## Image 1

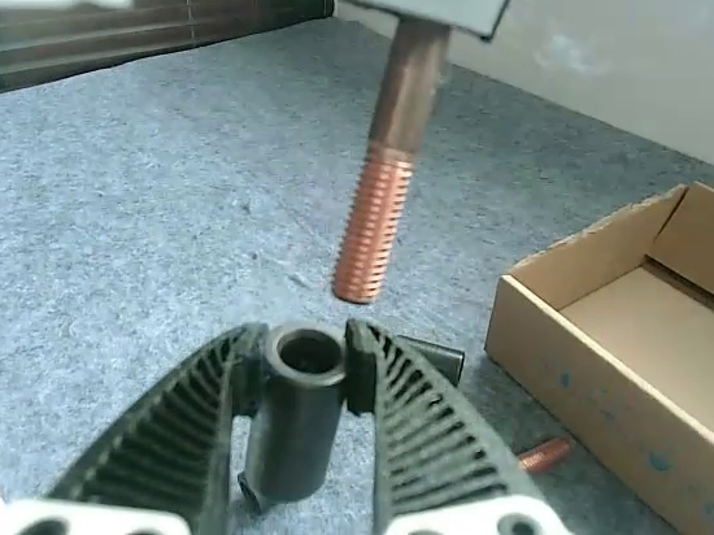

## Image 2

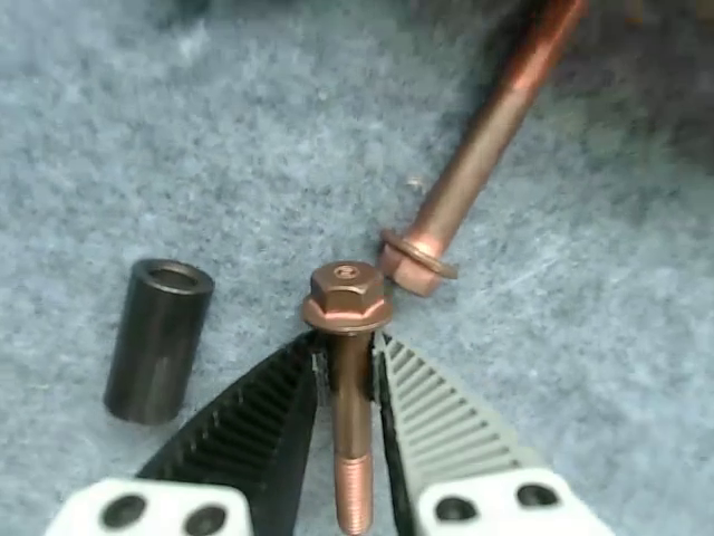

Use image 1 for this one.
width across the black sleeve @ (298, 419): 0.7 in
